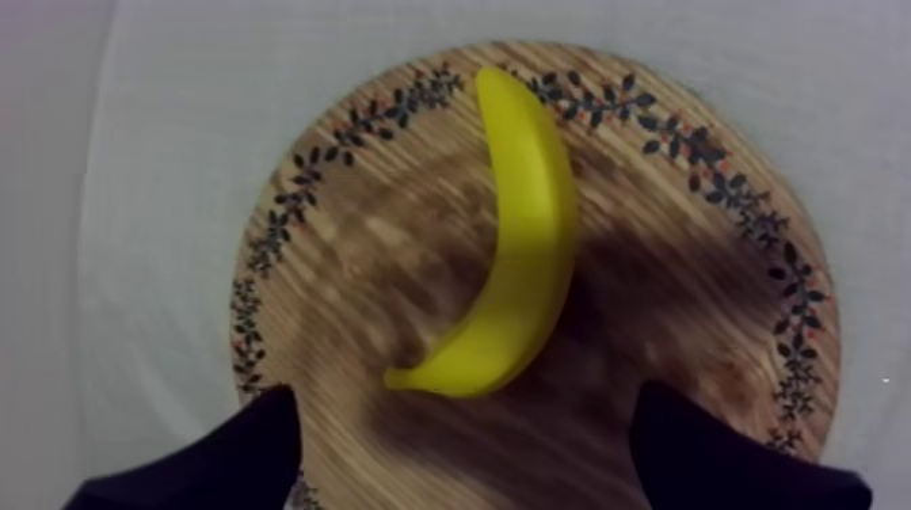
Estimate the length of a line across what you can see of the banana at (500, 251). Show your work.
Actual size ≈ 13.9 cm
Opposite edges: (457, 396), (544, 106)
Size in the image = √((544 − 457)² + (396 − 106)²) = 303 px
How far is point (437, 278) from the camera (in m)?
0.264
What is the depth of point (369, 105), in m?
0.262
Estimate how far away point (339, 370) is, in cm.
29.3
